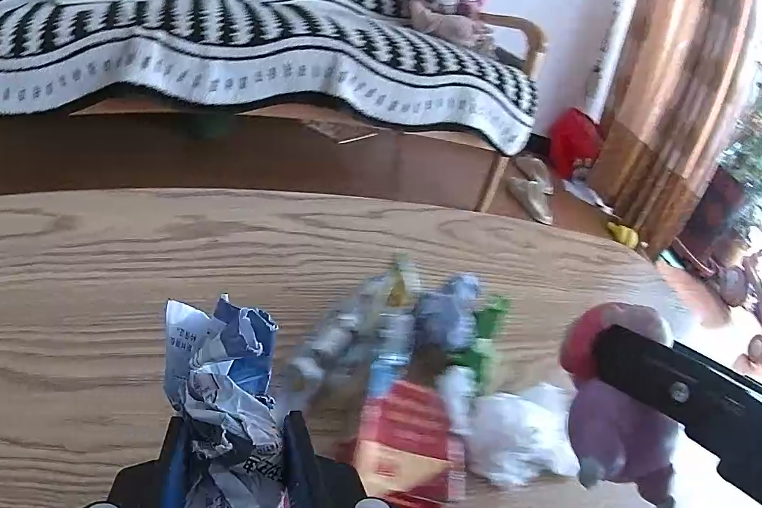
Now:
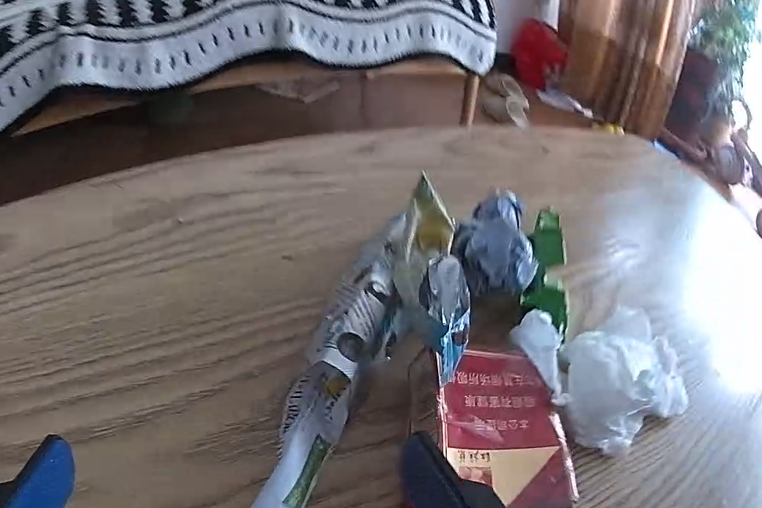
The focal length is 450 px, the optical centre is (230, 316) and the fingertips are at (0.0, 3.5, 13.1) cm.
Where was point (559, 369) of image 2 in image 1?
[467, 411]
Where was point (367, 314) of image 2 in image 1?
[334, 340]
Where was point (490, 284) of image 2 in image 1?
[430, 339]
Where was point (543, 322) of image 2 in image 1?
[459, 373]
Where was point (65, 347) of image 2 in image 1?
[112, 316]
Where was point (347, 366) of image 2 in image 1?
[310, 373]
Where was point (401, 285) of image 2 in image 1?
[368, 326]
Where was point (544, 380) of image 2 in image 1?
[449, 414]
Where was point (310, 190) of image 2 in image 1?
[321, 239]
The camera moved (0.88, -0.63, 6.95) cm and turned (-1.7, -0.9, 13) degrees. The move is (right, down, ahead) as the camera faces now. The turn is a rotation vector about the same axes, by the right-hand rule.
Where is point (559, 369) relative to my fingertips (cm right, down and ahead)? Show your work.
Match in image 1: (467, 411)
Lens distortion: too large to triangulate
Depth ≈ 14.2 cm
Right of the camera ≈ 13.0 cm
Down from the camera ≈ 2.1 cm
Offset = (right, down, depth) − fingertips = (13.0, 2.1, 14.2) − (0.0, 3.5, 13.1) = (13.0, -1.4, 1.1) cm
Is that point where the fingertips would close? no
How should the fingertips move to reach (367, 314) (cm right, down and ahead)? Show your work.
Match in image 1: (334, 340)
Lens distortion: too large to triangulate
Depth ≈ 15.7 cm
Right of the camera = (x − centre x) × depth ÷ focal length = (367 − 230) × 15.7 ÷ 450 = 4.8 cm
Down from the camera = (y − centre y) × depth ÷ focal length = (314 − 316) × 15.7 ÷ 450 = -0.1 cm
Offset = (right, down, depth) − fingertips = (4.8, -0.1, 15.7) − (0.0, 3.5, 13.1) = (4.8, -3.6, 2.6) cm
Is that point where the fingertips would close? no
